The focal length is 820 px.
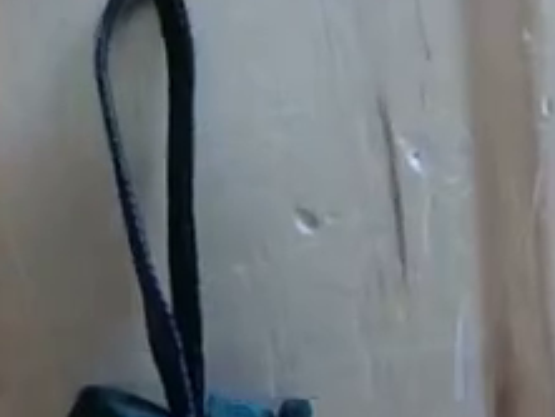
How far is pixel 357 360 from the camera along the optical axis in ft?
0.327

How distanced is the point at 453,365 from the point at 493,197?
0.067 ft

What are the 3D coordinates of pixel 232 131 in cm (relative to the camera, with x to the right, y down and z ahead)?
(-0.6, -0.9, 9.8)

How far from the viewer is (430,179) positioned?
0.333 feet

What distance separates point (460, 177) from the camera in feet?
0.335

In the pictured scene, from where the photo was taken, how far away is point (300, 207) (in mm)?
99

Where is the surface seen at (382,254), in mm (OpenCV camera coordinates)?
(12, 6, 100)

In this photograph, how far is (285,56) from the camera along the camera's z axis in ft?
0.325

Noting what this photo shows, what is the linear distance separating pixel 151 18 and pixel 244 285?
0.033 metres

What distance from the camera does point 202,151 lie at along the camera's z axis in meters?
0.097

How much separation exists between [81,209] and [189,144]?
0.015 m

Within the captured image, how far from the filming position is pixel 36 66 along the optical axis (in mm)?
94

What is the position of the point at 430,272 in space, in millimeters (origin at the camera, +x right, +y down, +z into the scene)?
(18, 8, 101)

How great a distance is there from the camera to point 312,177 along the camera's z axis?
0.099 meters

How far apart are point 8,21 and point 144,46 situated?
1.6cm

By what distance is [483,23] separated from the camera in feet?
0.337

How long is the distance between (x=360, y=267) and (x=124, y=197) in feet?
0.096

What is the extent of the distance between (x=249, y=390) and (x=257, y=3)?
0.046 meters
